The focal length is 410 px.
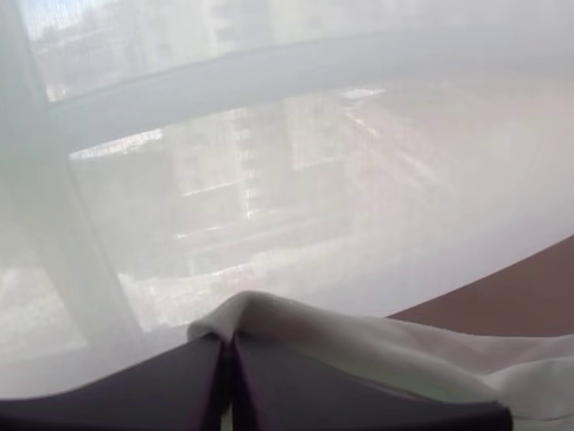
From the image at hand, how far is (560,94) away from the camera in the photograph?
1.913 feet

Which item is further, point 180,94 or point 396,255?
point 396,255

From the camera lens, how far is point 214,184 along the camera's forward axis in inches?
19.29

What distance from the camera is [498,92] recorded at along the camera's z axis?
21.43 inches

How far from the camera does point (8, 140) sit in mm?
378

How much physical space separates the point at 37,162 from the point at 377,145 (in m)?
0.424

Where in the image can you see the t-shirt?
[445, 365]

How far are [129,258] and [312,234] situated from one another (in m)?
0.250

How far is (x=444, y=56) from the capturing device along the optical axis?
1.609ft

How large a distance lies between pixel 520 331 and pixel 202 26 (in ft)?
1.416

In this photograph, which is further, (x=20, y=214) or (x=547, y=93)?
(x=547, y=93)

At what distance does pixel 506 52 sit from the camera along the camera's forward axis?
514 mm

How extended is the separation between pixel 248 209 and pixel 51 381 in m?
0.449

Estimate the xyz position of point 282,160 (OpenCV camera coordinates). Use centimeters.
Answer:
(-0.4, -6.7, 50.2)

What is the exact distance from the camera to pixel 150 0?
361 millimetres

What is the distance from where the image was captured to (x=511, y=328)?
12.82 inches

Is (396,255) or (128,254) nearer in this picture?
(128,254)

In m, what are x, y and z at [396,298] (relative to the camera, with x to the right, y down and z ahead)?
(0.194, 0.141, 0.687)
